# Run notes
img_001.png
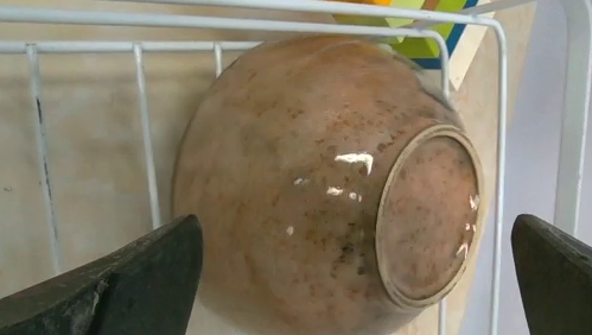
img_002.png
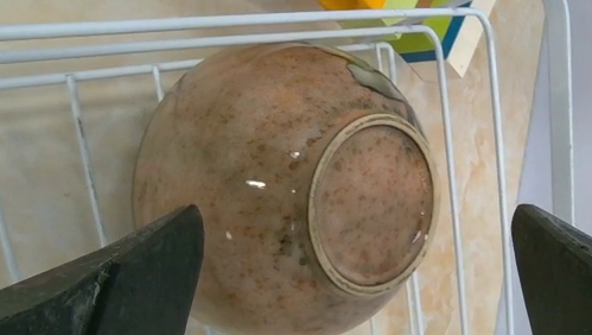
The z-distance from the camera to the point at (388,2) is twenty-six centimetres.
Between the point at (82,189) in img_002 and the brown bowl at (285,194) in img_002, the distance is ten centimetres.
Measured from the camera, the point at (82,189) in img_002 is twenty-one centimetres away.
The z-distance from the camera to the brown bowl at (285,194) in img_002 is sixteen centimetres.
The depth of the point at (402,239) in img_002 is seventeen centimetres.
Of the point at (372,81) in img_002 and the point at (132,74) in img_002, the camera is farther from the point at (132,74) in img_002.
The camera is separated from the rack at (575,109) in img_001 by twenty centimetres.
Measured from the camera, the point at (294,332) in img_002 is eighteen centimetres away.
